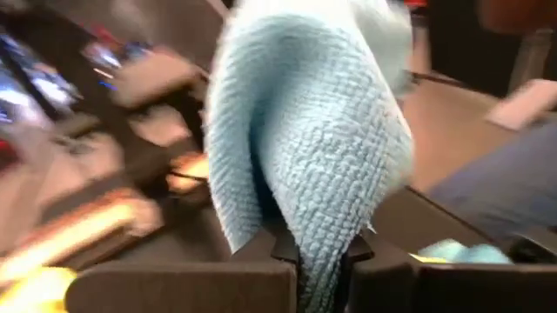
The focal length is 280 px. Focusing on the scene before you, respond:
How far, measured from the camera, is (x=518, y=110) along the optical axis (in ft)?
2.511

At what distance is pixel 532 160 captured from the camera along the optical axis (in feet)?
2.153

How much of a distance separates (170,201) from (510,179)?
30.66 inches

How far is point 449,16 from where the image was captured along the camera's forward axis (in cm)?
180.2

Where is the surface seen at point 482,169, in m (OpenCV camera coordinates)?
(0.516, 0.027, 0.715)

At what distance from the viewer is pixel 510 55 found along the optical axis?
155.6cm

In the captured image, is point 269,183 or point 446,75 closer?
point 269,183

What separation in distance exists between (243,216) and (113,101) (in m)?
0.466

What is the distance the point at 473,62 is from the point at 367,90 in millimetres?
2194

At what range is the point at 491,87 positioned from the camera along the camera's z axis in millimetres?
1747

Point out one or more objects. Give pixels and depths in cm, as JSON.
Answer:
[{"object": "teal towel", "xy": [324, 248], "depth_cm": 7.1}]

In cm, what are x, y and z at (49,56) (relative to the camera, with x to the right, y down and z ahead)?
(-32.3, -14.3, 38.9)

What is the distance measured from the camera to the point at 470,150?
1.530 metres

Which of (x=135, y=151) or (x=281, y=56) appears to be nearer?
(x=281, y=56)

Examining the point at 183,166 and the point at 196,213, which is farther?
the point at 183,166

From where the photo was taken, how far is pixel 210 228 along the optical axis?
1.694 ft

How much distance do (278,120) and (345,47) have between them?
28 millimetres

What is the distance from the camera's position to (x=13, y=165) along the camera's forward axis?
3.078 metres
